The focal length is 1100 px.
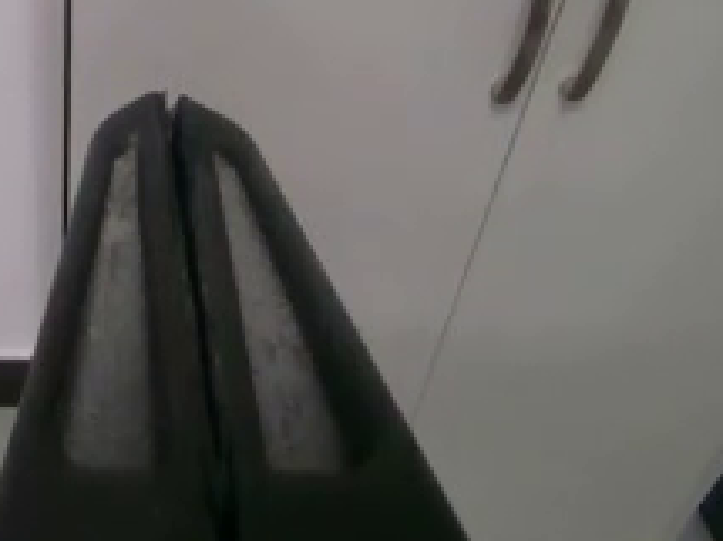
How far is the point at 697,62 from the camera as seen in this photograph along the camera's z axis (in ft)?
2.254

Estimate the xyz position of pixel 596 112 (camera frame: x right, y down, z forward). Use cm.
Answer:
(13.3, -9.5, 69.7)

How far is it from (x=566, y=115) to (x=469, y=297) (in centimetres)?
15.9

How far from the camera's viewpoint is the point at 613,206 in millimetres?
763

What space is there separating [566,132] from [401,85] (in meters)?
0.119

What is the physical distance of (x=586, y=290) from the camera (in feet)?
2.701

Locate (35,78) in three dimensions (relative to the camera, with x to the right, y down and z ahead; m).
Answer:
(-0.278, -0.165, 0.911)

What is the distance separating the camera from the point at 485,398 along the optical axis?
0.895 m

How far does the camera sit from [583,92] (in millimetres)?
670

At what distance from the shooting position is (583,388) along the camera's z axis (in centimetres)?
91.2

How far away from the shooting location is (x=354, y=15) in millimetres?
591

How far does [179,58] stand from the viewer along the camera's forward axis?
57.5 centimetres

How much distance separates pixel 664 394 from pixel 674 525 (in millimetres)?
201

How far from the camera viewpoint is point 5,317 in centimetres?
115.4

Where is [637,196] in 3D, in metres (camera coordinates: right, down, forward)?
(0.167, -0.049, 0.760)
